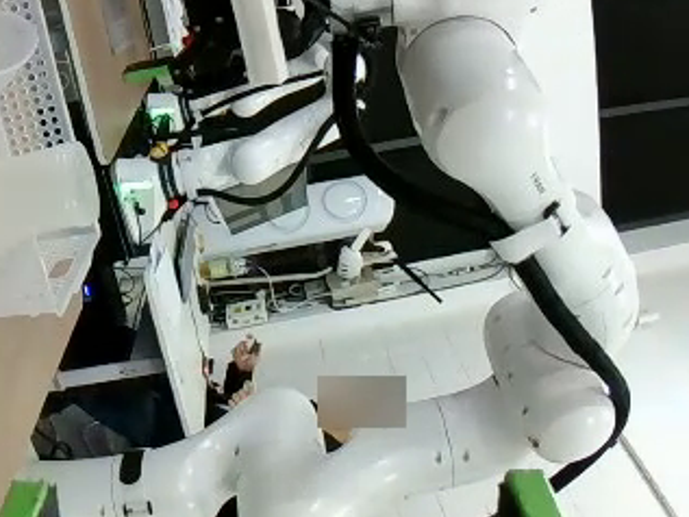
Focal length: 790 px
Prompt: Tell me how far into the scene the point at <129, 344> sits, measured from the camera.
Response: Maybe 258.9 centimetres.

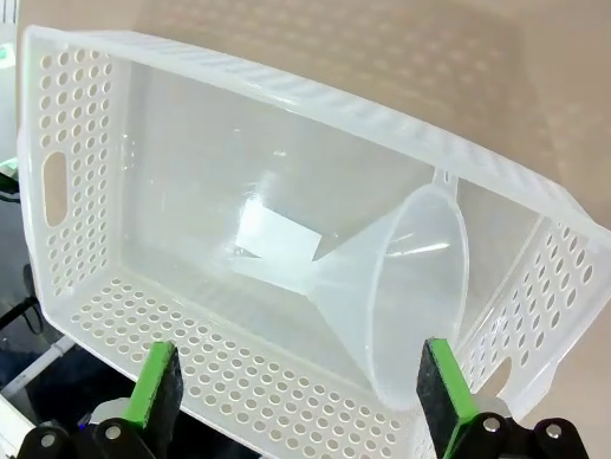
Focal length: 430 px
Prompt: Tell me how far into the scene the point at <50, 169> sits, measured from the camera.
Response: Maybe 22.6 centimetres.

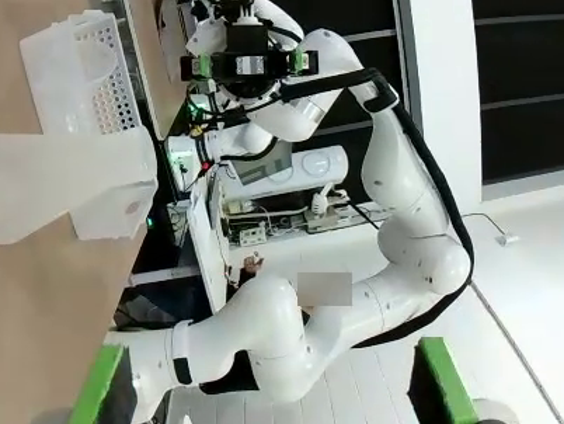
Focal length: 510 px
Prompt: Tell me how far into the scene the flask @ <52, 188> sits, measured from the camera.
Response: Maybe 39.3 centimetres.

